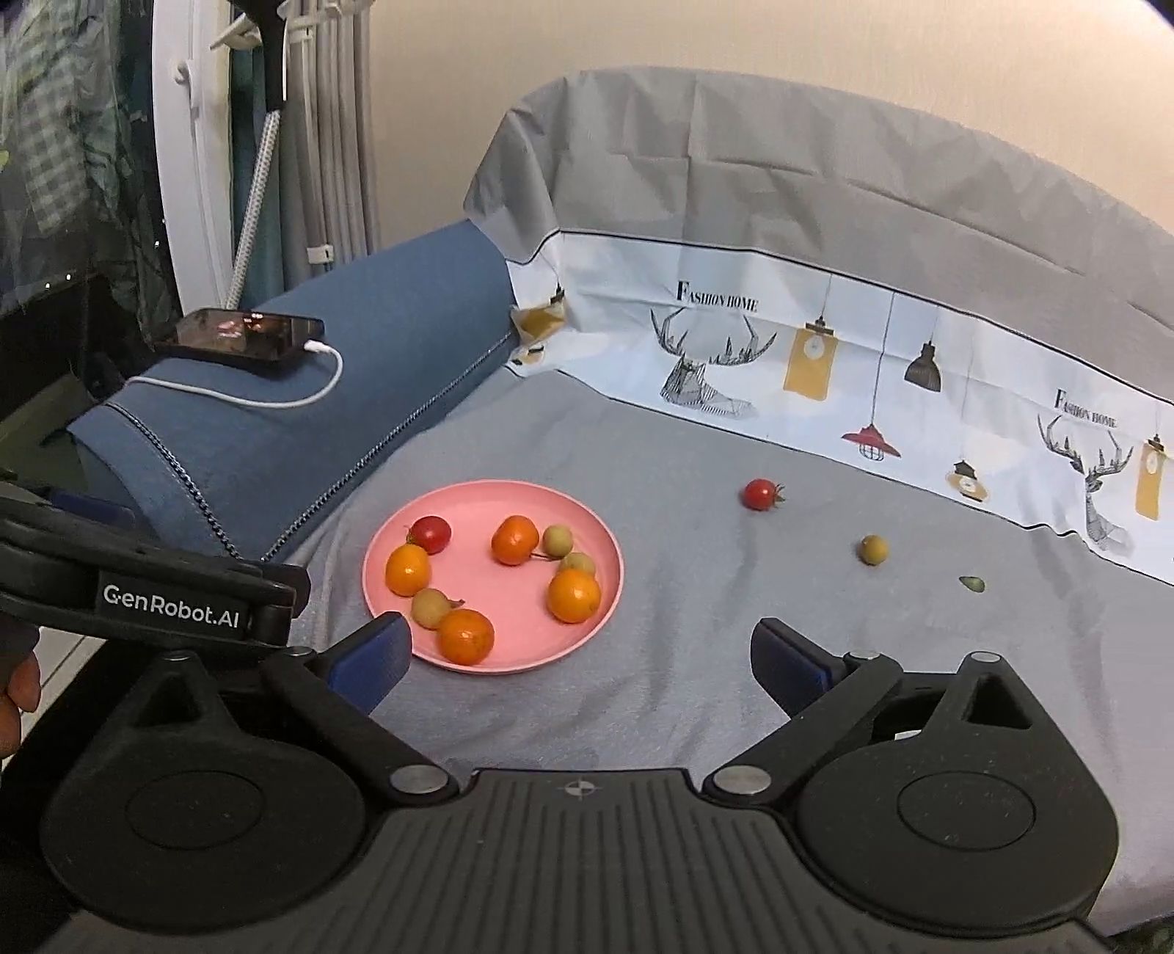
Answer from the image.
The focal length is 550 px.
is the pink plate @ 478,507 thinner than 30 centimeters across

yes

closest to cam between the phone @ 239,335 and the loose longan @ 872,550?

Should be the phone.

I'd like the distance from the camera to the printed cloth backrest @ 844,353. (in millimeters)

Estimated at 684 millimeters.

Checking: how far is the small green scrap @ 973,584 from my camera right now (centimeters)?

Maybe 44 centimeters.

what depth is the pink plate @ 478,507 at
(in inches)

19 inches from the camera.

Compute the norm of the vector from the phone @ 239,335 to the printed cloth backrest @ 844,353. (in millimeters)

Around 719 millimeters, point to point.

